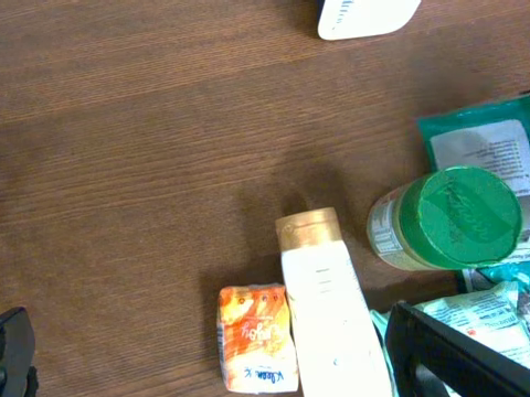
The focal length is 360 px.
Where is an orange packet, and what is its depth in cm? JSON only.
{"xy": [256, 346], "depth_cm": 26.2}
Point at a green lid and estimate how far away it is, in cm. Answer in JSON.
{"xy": [459, 215], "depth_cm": 22.7}
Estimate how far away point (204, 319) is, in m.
0.29
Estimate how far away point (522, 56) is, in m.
0.34
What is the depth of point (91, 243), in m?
0.31
